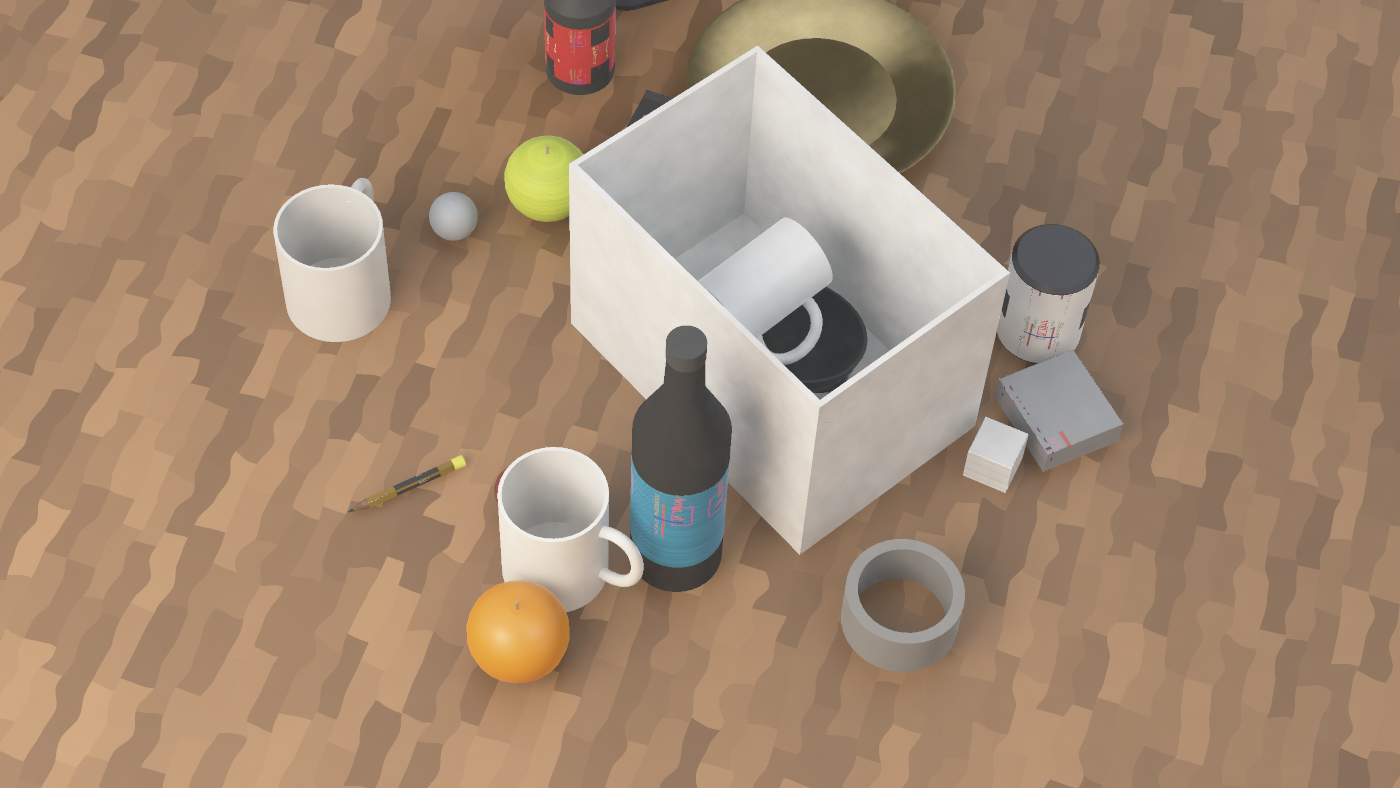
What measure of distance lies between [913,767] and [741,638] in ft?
0.571

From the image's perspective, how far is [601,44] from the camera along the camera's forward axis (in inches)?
91.10

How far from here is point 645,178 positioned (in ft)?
6.969

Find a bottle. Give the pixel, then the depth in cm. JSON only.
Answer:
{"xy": [680, 471], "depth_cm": 192.0}

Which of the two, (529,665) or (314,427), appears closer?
(529,665)

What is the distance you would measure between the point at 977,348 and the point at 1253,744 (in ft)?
1.252

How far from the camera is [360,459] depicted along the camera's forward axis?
2.134m

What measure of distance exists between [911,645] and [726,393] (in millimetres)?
247

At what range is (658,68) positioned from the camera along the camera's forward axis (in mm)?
2383

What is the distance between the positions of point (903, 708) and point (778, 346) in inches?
13.45

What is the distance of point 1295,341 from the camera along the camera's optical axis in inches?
87.94

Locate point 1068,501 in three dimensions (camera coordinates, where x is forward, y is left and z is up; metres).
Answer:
(2.134, -0.308, -0.090)

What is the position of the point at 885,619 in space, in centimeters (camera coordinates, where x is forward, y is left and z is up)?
(206.6, -15.0, -18.3)

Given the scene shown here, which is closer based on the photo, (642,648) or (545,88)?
(642,648)

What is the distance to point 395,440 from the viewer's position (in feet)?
7.038

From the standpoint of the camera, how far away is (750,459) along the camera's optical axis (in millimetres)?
2070

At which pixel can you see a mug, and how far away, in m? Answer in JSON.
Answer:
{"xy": [773, 282], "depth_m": 2.065}

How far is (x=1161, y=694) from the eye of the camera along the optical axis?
2.037 m

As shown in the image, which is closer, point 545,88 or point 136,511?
point 136,511
